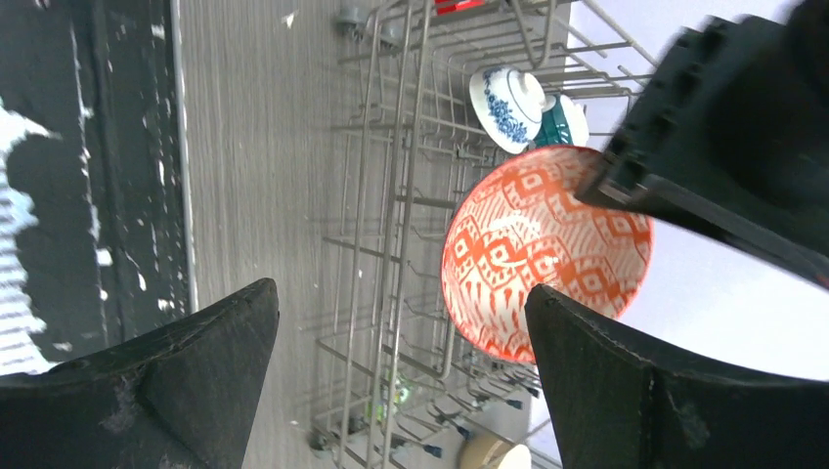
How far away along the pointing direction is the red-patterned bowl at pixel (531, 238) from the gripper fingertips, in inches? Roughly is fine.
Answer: 3 inches.
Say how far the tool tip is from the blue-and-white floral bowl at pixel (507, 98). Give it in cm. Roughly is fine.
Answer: 42 centimetres.
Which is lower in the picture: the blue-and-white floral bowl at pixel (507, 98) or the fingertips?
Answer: The fingertips.
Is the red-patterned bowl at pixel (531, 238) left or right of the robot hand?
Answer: Right.
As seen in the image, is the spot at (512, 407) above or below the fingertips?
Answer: Below.
